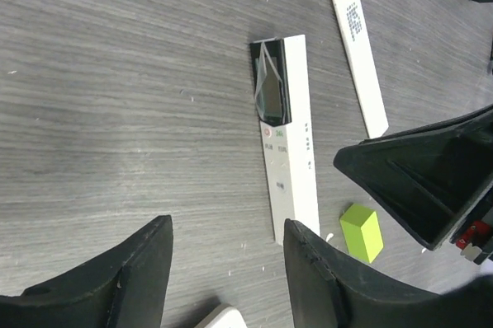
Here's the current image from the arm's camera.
**What's the depth of the bright green block at (362, 239) in this frame?**
Somewhere near 32.5 centimeters.

**Is the tool tip left of the bright green block at (362, 239)? Answer yes or no.**
yes

